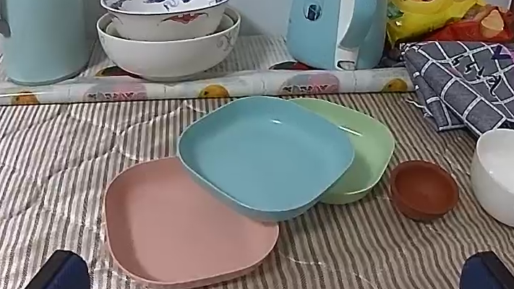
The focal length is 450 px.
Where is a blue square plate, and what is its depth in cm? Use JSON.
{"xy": [265, 155], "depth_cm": 42.2}
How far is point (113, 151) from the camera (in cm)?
46.6
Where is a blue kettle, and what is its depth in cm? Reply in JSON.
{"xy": [337, 15], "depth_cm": 58.3}
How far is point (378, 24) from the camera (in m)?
0.615
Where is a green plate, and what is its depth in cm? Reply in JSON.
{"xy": [374, 142], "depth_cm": 49.0}
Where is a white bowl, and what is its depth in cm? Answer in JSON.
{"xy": [165, 61], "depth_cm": 52.3}
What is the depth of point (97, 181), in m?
0.426
